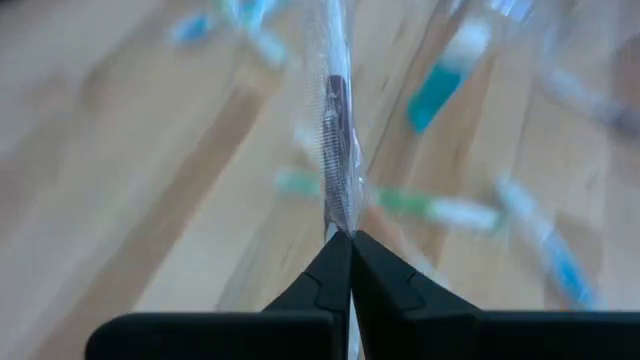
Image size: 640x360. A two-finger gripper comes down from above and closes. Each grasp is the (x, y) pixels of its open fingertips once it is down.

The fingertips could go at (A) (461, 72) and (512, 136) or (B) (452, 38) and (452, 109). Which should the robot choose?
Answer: B

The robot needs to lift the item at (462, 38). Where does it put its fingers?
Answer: [[421, 64], [474, 79]]

